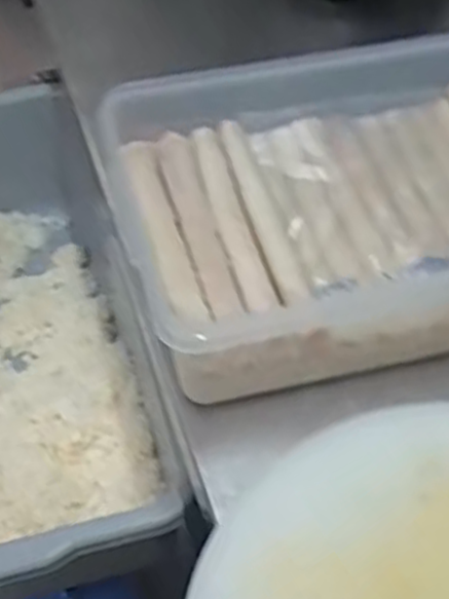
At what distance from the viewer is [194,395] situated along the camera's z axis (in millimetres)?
555

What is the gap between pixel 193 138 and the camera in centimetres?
66.5

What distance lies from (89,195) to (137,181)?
19.86 inches

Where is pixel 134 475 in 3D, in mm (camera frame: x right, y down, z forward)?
(-91, 176, 755)

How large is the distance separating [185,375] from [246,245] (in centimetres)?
11.5

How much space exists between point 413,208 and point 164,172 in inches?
7.89

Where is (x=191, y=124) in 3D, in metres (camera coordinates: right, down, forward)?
(-0.027, -0.137, 0.666)

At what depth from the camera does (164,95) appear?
0.65 metres

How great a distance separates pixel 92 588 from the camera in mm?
725

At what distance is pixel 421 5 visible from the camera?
95.7cm

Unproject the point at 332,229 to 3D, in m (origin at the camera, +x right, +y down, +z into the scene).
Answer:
(0.083, -0.051, 0.620)

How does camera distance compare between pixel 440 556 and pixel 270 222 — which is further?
pixel 270 222

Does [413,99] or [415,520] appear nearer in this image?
[415,520]

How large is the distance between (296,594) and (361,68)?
44.7 centimetres

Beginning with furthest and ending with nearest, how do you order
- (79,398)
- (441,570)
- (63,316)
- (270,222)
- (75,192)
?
(75,192) > (63,316) > (79,398) > (270,222) > (441,570)

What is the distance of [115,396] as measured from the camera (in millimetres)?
808

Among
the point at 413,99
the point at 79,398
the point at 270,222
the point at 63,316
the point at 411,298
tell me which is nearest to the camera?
the point at 411,298

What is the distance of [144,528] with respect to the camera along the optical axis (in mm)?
605

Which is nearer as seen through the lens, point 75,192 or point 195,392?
point 195,392

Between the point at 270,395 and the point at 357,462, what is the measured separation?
0.299 feet

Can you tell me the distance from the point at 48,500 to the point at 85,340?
23.4 cm

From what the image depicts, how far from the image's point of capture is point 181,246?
23.47 inches

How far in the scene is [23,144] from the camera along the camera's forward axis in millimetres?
1002
